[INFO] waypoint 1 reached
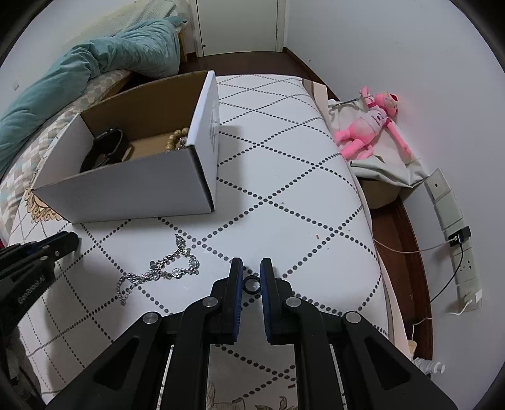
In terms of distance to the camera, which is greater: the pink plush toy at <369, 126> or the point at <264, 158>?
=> the pink plush toy at <369, 126>
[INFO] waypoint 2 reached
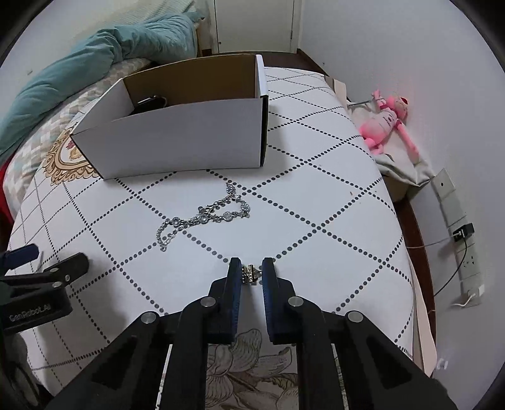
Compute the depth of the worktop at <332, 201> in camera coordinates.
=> about 15.2 cm
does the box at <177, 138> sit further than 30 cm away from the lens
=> no
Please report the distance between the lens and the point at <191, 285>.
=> about 12.2 cm
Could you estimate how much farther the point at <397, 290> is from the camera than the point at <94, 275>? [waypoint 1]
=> about 36.8 cm
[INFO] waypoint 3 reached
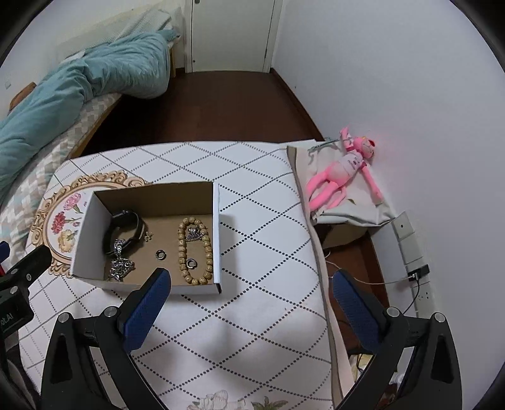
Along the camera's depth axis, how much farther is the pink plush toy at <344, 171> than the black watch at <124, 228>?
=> about 39.9 cm
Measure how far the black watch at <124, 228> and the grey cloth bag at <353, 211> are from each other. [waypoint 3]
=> about 61.5 cm
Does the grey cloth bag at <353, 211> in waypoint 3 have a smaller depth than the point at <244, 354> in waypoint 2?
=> no
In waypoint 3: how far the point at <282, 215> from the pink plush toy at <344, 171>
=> about 48.8 cm
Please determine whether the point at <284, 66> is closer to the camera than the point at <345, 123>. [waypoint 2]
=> no
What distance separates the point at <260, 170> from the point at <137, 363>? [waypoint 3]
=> about 35.2 cm
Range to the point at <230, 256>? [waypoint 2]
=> about 13.2 cm
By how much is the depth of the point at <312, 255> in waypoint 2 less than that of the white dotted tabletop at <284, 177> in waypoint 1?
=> 3.7 cm
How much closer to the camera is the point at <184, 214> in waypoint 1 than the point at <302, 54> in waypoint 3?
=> 85.4 cm
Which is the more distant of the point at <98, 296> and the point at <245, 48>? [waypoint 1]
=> the point at <245, 48>
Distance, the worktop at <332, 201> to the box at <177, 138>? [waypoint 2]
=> about 13.3 cm
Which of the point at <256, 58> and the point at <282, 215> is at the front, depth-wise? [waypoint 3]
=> the point at <282, 215>
